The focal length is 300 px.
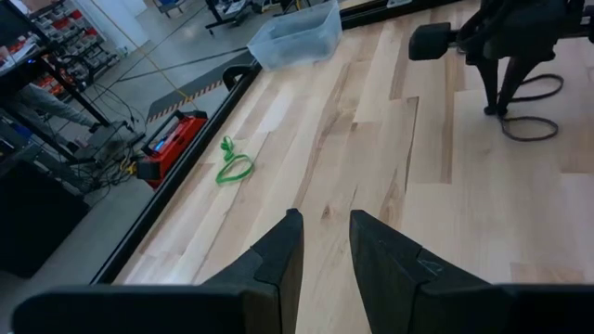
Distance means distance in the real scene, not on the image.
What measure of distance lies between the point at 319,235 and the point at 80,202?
2.598 metres

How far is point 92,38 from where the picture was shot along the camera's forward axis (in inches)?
182.03

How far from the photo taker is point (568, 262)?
8.72 inches

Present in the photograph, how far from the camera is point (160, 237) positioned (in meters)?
0.428

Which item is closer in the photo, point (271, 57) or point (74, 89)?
point (271, 57)

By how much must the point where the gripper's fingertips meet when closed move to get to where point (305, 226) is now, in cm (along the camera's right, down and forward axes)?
(-0.3, 4.5, 23.0)

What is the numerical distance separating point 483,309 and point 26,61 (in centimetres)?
317.7

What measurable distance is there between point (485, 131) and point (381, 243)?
319 millimetres

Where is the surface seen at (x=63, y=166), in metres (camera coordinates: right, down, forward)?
(-1.880, -0.026, 2.370)

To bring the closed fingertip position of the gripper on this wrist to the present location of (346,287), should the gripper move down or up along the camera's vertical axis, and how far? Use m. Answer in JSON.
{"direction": "down", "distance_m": 0.088}

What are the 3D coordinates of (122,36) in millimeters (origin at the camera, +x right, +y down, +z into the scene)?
(-2971, -2240, 5008)

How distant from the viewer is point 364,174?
0.358m

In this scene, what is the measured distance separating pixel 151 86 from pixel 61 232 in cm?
219.8

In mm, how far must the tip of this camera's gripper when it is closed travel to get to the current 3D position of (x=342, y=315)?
185

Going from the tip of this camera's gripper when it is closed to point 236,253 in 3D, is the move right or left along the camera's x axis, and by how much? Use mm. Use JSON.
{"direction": "left", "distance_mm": 85}

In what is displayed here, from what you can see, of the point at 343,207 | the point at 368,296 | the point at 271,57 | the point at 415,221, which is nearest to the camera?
the point at 368,296

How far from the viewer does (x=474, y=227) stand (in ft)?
0.869

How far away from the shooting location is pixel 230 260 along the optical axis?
1.149ft

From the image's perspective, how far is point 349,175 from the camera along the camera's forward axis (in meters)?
0.366

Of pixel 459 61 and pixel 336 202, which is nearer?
pixel 336 202

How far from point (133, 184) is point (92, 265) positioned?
675mm

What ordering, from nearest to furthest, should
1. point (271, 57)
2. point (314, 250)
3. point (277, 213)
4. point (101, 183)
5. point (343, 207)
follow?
point (314, 250) → point (343, 207) → point (277, 213) → point (271, 57) → point (101, 183)

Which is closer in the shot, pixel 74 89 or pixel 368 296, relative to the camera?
pixel 368 296

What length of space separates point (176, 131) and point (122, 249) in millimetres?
1417

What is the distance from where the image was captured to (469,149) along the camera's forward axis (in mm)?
323

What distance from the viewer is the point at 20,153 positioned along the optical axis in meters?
2.077

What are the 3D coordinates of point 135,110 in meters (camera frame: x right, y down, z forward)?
(-1.875, -0.672, 3.405)
